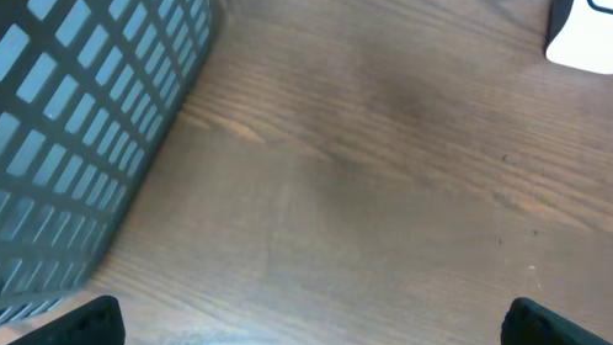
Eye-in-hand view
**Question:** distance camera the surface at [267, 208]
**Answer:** 40.5 centimeters

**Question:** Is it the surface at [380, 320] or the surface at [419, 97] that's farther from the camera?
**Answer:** the surface at [419, 97]

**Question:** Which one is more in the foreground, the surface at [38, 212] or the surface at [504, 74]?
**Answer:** the surface at [38, 212]

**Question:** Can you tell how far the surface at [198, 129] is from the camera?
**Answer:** 42.9 centimeters

